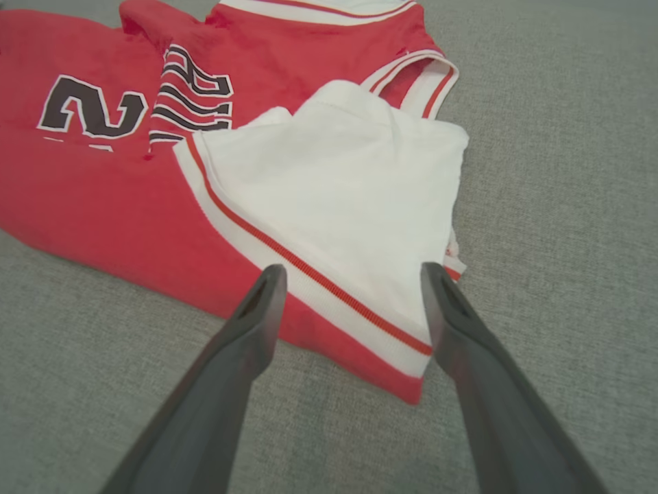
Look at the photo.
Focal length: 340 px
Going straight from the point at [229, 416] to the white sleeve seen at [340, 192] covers 10.7 cm.
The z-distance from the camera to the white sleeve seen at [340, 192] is 15.5 cm.
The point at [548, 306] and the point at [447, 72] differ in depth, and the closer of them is the point at [548, 306].
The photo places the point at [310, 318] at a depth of 13.9 cm.
